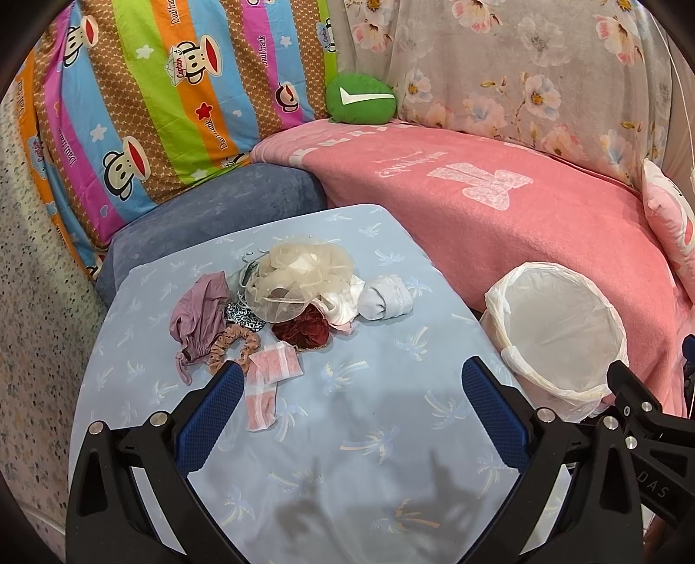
distance camera to the green cushion located at [360, 100]: 41.6 inches
the pink striped sock located at [267, 390] depth from viewpoint: 10.6 inches
closer: the pink blanket located at [499, 216] or the light blue table cloth located at [347, 434]: the light blue table cloth
depth of the spot at [544, 357]: 16.8 inches
the spot at [363, 139] to the light blue table cloth located at [347, 434] dist: 35.6 inches
